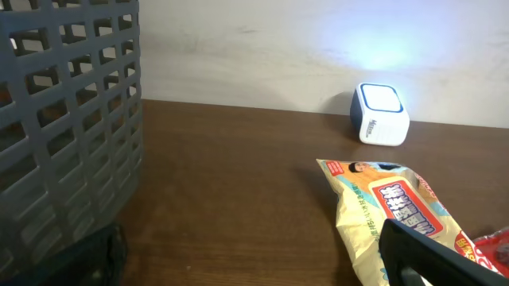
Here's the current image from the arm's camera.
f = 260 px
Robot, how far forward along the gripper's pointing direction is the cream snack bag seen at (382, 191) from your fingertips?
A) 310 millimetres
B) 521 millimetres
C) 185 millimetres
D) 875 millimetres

C)

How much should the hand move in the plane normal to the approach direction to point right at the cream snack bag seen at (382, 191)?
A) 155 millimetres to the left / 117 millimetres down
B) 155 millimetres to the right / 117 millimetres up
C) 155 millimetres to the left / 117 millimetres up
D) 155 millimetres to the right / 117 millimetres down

D)

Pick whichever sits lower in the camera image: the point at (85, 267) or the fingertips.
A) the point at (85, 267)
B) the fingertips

A)

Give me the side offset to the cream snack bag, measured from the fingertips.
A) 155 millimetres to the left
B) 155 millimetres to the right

B)

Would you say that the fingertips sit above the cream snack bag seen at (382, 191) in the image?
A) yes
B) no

B)

